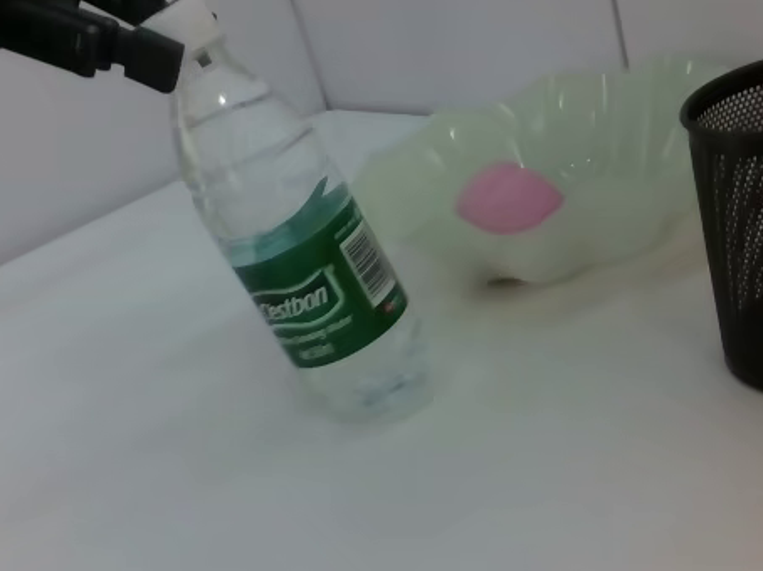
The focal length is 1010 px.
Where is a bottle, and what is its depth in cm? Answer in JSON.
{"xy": [276, 205], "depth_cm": 39.6}
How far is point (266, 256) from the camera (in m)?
0.404
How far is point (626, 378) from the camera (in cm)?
42.1
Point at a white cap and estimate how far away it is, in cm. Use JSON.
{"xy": [187, 20], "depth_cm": 37.9}
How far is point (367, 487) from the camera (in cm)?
40.9
